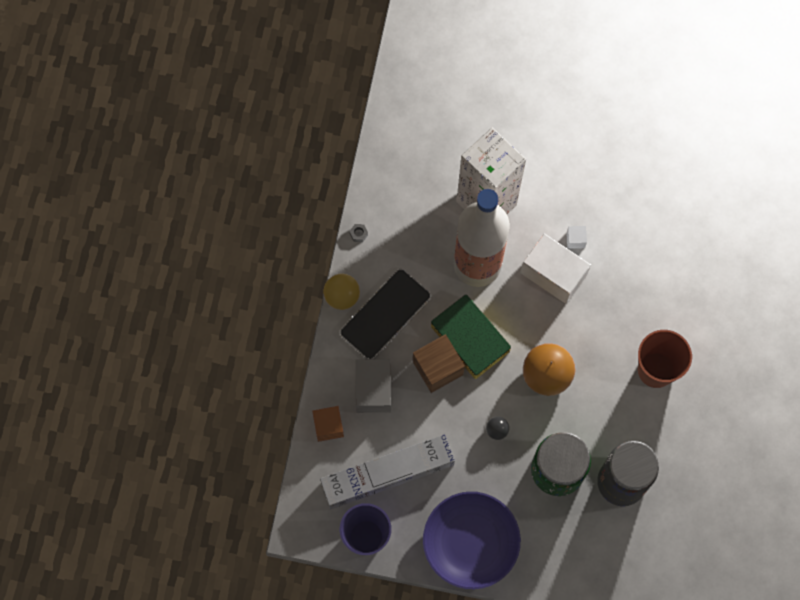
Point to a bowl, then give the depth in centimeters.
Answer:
[471, 540], 250.7 centimeters

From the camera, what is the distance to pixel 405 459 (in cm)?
250.8

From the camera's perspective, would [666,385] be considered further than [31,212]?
No

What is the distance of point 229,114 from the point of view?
3390 mm

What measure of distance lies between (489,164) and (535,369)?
31.8 centimetres

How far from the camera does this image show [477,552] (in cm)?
250.2

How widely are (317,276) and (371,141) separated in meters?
0.644

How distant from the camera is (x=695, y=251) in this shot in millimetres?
2643

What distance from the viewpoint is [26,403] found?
10.554 feet

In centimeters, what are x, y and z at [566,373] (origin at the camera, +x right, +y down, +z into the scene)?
(25.2, 11.1, 251.7)

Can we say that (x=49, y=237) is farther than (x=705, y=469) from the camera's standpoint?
Yes

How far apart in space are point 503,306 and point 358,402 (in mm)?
284

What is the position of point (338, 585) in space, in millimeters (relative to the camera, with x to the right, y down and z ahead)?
(-115, 535, 3119)

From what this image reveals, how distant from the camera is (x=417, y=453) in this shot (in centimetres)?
251.1

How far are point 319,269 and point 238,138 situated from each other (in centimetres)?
32.5

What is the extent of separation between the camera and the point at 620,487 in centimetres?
241.0

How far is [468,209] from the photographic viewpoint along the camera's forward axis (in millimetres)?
2443

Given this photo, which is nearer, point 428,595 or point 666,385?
point 666,385

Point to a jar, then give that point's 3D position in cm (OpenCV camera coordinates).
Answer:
(560, 464), at (23.6, 24.2, 244.8)
